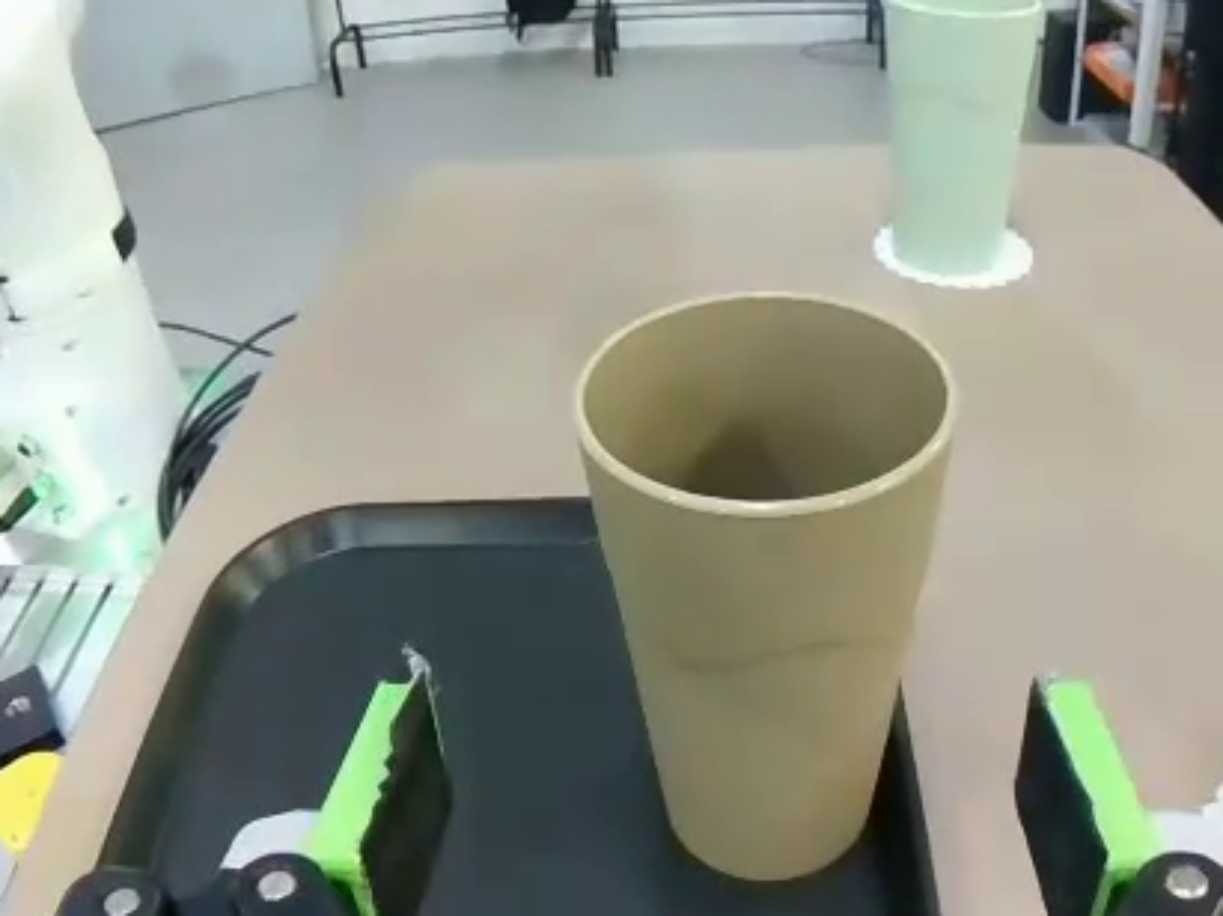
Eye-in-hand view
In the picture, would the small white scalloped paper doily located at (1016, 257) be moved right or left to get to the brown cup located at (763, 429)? left
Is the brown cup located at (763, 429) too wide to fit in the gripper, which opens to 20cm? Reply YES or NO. NO.
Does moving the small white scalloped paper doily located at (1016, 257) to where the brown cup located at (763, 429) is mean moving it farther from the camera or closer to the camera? closer
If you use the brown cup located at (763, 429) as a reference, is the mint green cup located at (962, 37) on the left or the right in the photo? right
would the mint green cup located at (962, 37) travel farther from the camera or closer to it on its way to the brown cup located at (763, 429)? closer
